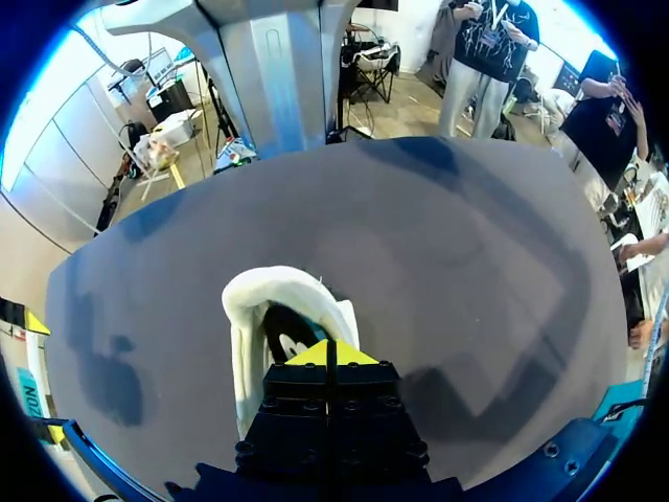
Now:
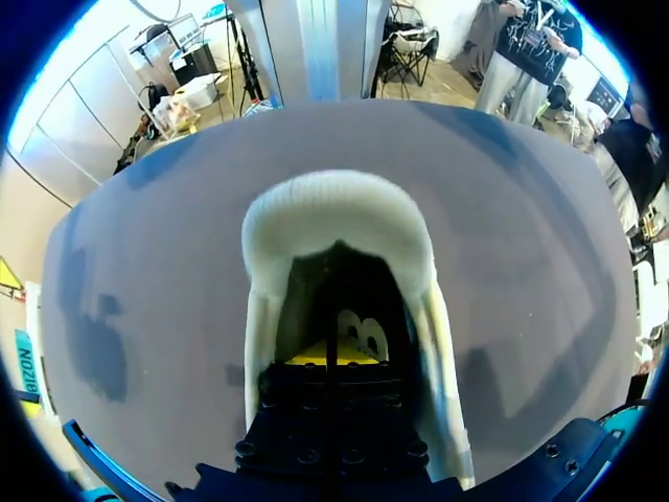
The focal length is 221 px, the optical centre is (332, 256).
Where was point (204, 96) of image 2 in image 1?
[181, 133]
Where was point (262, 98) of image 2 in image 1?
[236, 135]
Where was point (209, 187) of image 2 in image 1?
[198, 242]
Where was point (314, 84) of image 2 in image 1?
[280, 125]
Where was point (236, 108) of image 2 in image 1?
[212, 146]
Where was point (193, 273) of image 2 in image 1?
[194, 313]
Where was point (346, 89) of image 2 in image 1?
[310, 126]
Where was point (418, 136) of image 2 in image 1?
[364, 178]
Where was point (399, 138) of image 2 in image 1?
[347, 183]
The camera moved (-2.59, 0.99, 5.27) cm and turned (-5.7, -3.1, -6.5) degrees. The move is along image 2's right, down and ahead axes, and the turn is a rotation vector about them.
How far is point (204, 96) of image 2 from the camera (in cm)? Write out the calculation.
Match in image 1: (181, 133)
Lens distortion: too large to triangulate
Depth by eye ~ 130.7 cm
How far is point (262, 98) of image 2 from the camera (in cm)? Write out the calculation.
Match in image 1: (236, 135)
Lens distortion: too large to triangulate
Depth by eye ~ 77.6 cm
